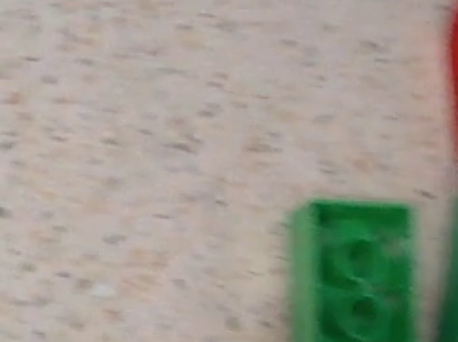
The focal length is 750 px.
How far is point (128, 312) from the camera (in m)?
0.207
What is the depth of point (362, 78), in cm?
23.8
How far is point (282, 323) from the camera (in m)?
0.221
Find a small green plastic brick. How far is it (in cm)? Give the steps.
Pixel: (354, 247)
Endpoints: (291, 289), (413, 287)
Apparent span = √((413 - 291)² + (289 - 287)²) = 122 px
True span ≈ 3.5 cm
Depth = focal length · true span / apparent span = 750 · 3.5 / 122 = 21.5 cm
